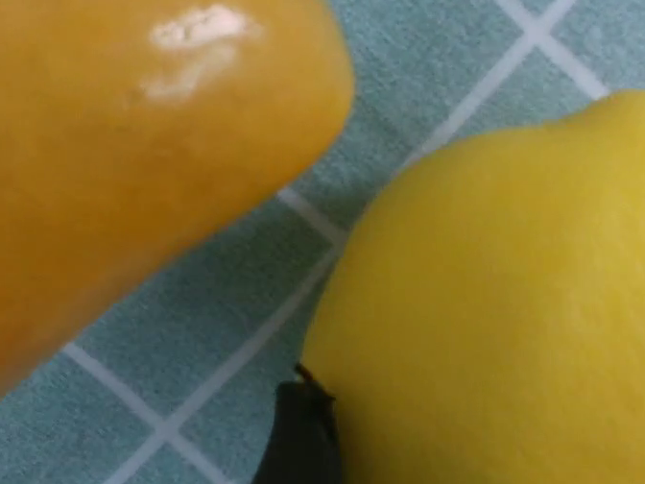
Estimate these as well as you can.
Is the distance from the camera to point column 430, row 399 greater than the distance to point column 298, row 234? (yes/no) -> No
Check if point column 382, row 375 is closer to camera than point column 232, row 468. (yes/no) -> Yes
Which of point column 458, row 427 and point column 83, row 378 is at the front, depth-wise? -> Point column 458, row 427
From the camera, how far is point column 551, row 99? Measure in millimetres. -> Roughly 152 millimeters
Roughly how far is point column 232, row 468 from point column 298, row 234 in the actual scene? Measure in millimetres. -> Roughly 47 millimeters
